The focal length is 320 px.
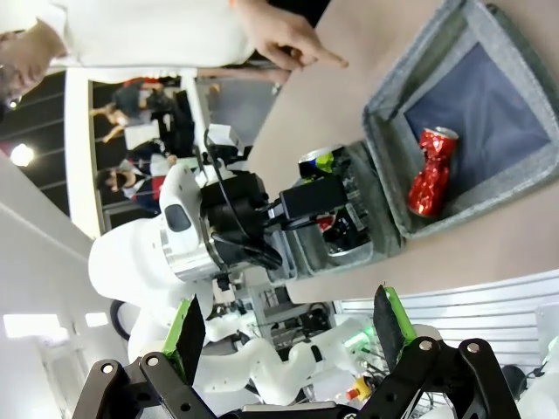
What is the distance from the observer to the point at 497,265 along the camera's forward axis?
14.58 inches

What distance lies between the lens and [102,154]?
5928mm

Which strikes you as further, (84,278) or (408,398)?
(84,278)

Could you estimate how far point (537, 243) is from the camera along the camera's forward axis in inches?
11.94

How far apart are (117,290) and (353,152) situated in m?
0.448

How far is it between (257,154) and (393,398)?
113.8cm

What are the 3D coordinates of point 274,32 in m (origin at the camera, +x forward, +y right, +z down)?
(0.392, -0.002, -0.256)

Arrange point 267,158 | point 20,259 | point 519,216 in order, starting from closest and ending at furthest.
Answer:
1. point 519,216
2. point 267,158
3. point 20,259

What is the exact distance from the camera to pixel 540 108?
0.698ft

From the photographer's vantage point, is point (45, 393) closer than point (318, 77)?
No

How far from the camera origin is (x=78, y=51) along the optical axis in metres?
0.571

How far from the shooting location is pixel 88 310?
3.642 meters

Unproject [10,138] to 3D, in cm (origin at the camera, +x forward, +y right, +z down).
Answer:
(455.1, -521.5, -155.3)

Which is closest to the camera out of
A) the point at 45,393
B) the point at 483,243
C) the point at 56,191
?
the point at 483,243

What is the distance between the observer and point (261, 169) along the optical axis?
3.800 feet

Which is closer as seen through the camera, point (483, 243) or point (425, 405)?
point (483, 243)

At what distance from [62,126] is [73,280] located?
12.087ft

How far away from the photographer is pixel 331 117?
67.7cm

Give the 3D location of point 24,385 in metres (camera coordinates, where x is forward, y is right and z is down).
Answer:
(1.381, -1.636, 1.088)

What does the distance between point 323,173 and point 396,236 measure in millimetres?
293

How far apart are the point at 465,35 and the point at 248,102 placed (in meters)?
3.744

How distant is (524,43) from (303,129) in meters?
0.603

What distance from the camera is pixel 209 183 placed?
0.344m
